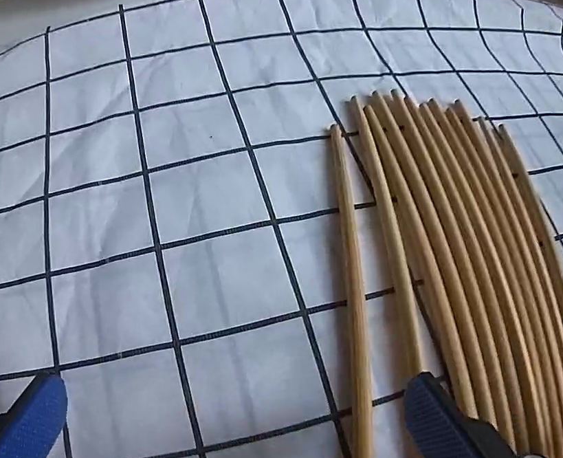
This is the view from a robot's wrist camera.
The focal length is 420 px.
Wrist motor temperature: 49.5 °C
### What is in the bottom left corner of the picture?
It is a blue and black gripper finger.

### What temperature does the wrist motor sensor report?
49.5 °C

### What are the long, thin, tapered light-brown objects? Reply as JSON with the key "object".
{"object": "wooden chopsticks"}

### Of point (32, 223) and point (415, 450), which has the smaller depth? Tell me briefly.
Comparing point (32, 223) and point (415, 450), the smaller distance from the camera belongs to point (415, 450).

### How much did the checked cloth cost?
Can't tell from the photo.

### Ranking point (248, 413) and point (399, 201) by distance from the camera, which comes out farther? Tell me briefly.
Measured from the camera, the farther of point (248, 413) and point (399, 201) is point (399, 201).

